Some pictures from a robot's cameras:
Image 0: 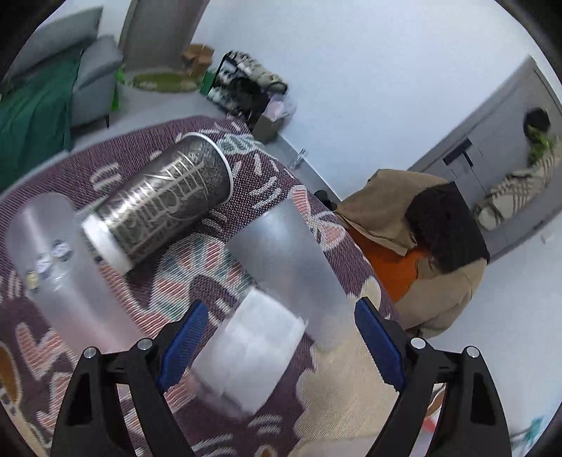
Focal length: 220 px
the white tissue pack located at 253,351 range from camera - 14 cm
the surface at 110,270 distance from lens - 15 cm
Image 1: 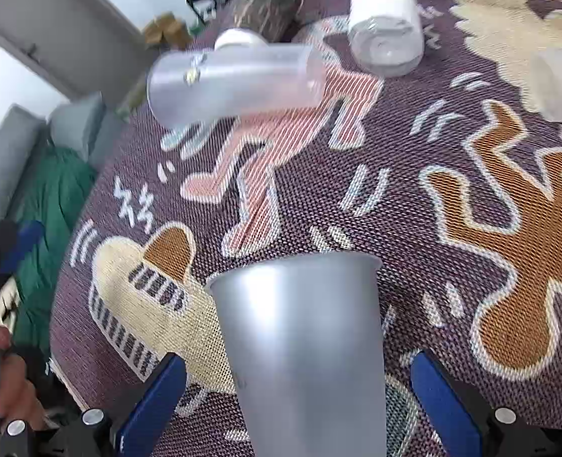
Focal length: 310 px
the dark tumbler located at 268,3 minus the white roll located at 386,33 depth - 8 cm
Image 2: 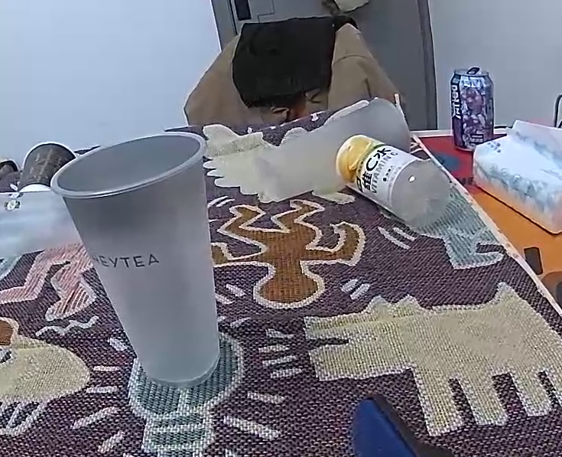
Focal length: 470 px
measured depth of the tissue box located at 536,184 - 44 cm
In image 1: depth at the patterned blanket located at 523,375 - 12 cm
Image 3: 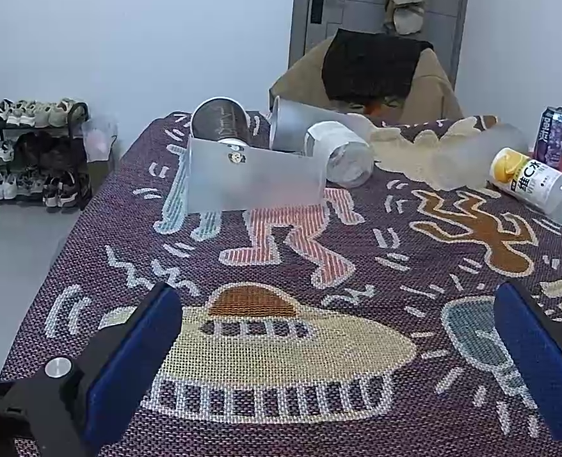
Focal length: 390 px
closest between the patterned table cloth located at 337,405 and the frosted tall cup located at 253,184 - The patterned table cloth
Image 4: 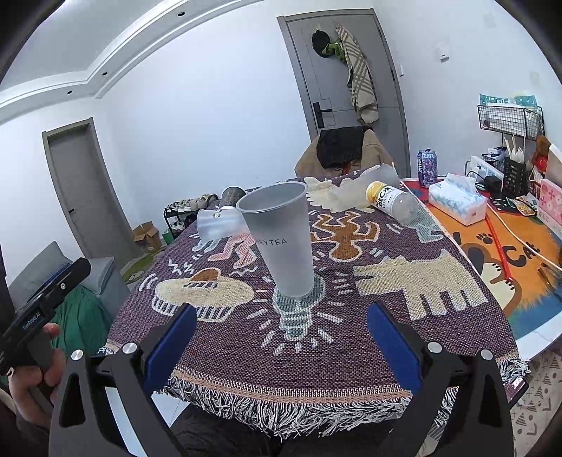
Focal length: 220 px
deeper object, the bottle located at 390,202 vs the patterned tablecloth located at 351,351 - The bottle
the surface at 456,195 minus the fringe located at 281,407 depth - 18 cm
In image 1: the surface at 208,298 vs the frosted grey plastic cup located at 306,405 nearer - The frosted grey plastic cup located at 306,405
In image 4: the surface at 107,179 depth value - 202 cm
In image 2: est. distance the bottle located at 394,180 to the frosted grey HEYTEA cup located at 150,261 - 28 cm
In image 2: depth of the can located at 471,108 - 62 cm
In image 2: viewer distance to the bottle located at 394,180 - 45 cm
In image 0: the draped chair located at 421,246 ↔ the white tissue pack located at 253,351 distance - 70 cm
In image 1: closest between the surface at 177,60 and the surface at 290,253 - The surface at 290,253
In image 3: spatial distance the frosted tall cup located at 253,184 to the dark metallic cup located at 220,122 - 13 cm
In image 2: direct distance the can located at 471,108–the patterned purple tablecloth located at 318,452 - 54 cm
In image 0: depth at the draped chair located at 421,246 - 62 cm
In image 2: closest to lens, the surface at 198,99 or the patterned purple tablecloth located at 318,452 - The patterned purple tablecloth located at 318,452
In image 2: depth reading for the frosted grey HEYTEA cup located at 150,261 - 24 cm
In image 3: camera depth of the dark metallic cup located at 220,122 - 50 cm
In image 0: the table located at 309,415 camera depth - 18 cm
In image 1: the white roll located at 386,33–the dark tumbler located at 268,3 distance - 16 cm
